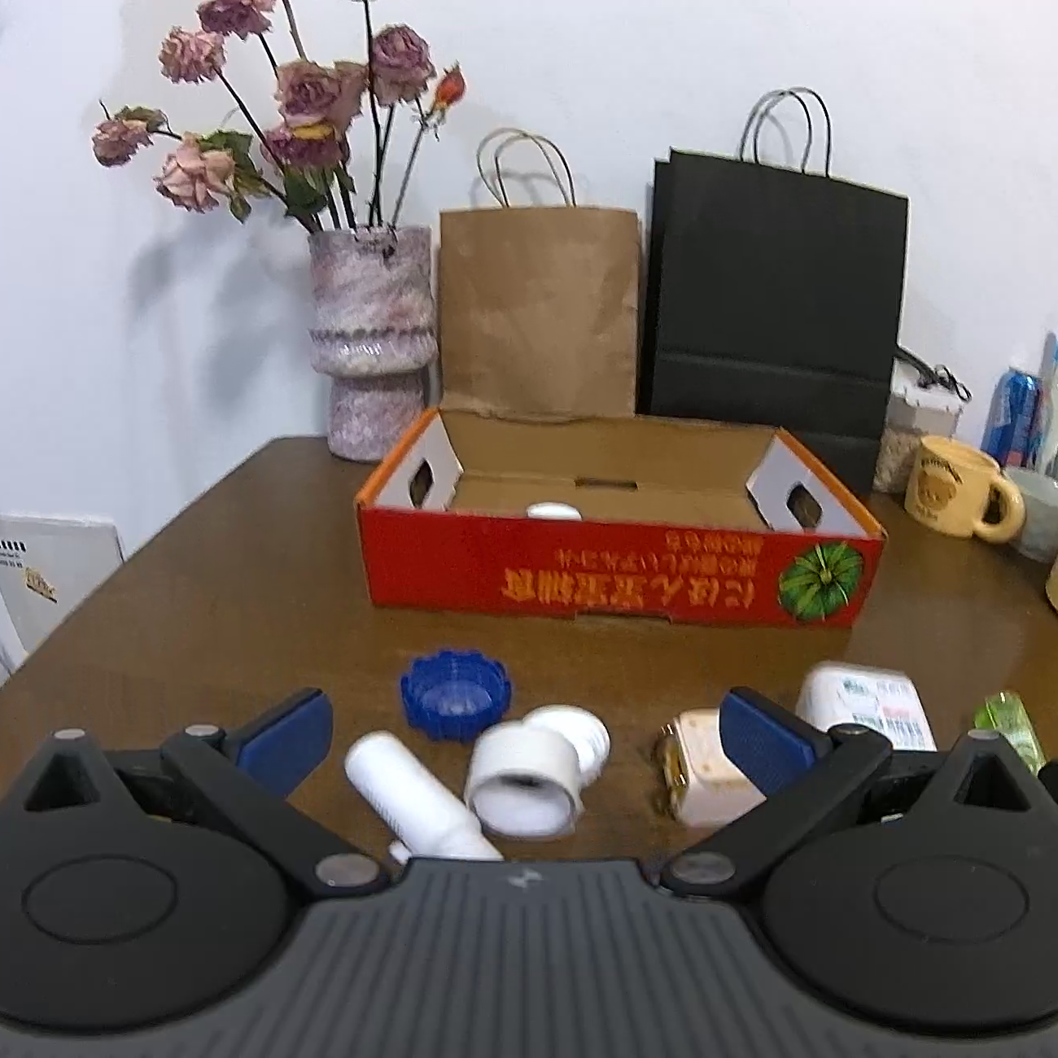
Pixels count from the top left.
Query: Compare the depth of the brown paper bag and the blue cap near (456, 692). Which is farther?
Result: brown paper bag
Query: Distance of the blue cap near (456, 692) relative to the brown paper bag near (537, 284), in cm? Leave out the unit.
Result: 43.6
Query: Looking at the blue cap near (456, 692), how wide is it, in cm? Leave out the unit.
Result: 5.2
